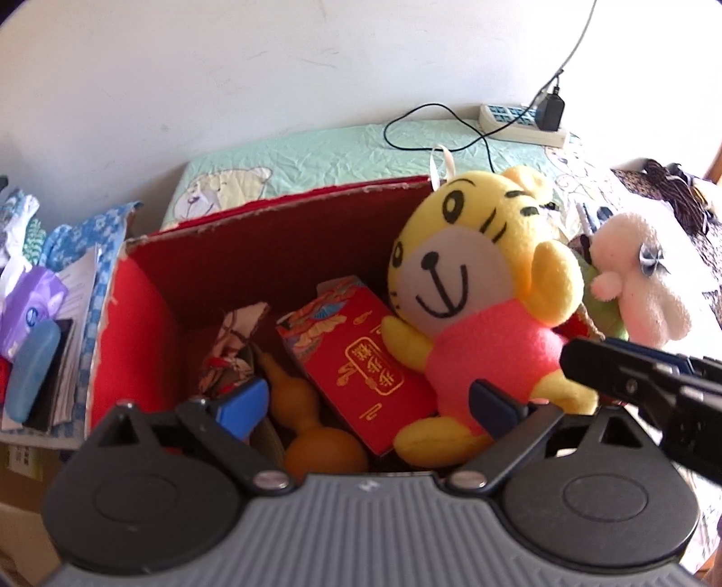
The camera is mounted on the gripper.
the pink shirt at pixel 492,353 camera depth: 16.0 cm.
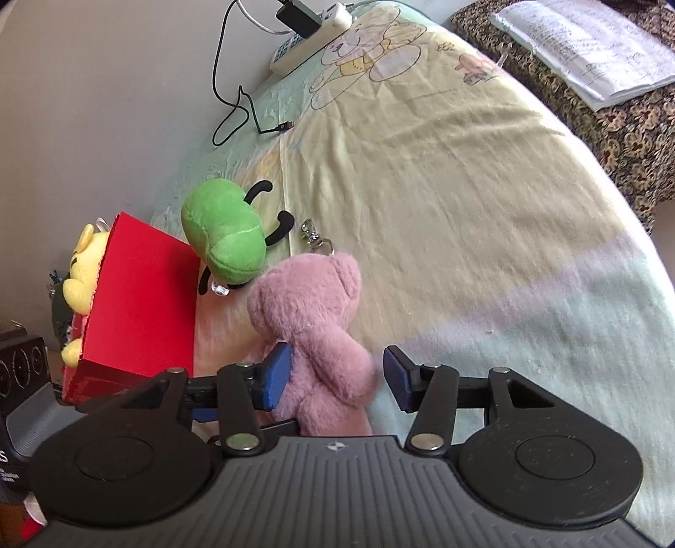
the yellow plush at pixel 85,269 camera depth: 25.2 cm.
